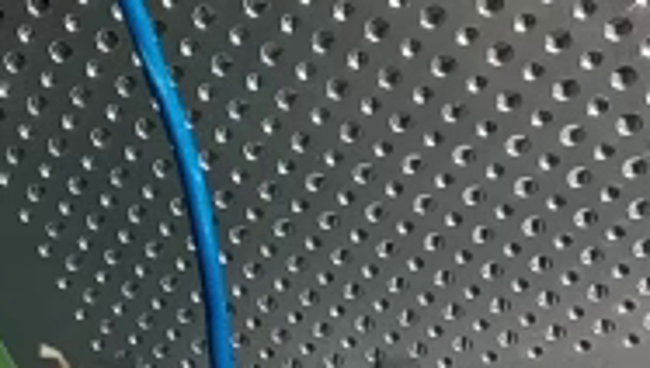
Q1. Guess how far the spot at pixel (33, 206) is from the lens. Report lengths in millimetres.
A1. 447 mm

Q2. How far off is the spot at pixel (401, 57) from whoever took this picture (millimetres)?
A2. 391 mm

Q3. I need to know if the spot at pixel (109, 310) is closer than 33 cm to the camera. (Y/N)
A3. N

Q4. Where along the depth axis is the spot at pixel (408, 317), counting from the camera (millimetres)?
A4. 470 mm

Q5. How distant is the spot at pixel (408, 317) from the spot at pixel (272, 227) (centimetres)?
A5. 7.8 cm

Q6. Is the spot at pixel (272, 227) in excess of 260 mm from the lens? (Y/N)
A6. Y

